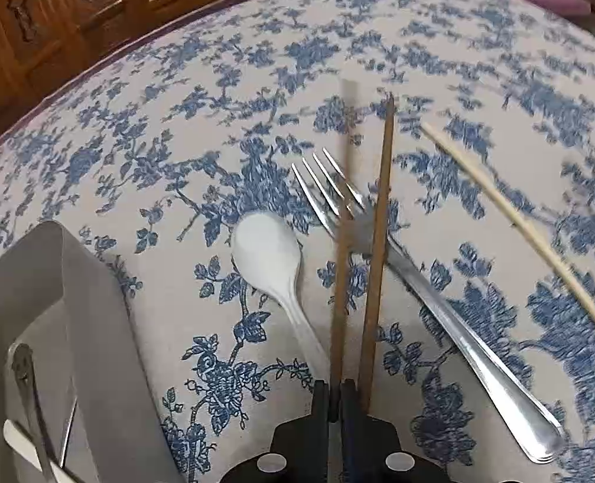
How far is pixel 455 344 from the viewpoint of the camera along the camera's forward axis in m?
0.133

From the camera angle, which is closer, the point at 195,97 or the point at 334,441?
the point at 334,441

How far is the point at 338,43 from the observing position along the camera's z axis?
30.8 centimetres

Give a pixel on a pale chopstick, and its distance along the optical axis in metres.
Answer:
(542,254), 0.146 metres

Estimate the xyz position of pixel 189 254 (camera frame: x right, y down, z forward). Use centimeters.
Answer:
(-5.8, 0.6, 19.1)

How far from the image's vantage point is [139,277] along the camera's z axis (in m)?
0.190

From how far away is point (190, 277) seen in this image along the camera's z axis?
7.12 inches

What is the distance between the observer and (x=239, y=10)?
0.449 metres

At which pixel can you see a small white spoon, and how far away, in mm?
(270, 260), 164 mm

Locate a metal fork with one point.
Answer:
(430, 301)

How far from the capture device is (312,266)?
169 millimetres

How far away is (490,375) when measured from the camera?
12.2cm

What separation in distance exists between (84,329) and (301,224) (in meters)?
0.114

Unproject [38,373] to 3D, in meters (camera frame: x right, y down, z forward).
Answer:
(-0.158, 0.069, 0.166)

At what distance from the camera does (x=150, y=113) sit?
0.303m

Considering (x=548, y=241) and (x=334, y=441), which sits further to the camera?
(x=548, y=241)

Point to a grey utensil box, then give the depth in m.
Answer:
(93, 325), 0.133 m

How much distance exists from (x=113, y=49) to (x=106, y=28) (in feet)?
0.261

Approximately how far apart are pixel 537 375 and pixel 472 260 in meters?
0.060

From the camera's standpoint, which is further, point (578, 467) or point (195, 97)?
point (195, 97)

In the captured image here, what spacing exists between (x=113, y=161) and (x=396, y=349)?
26.0 centimetres
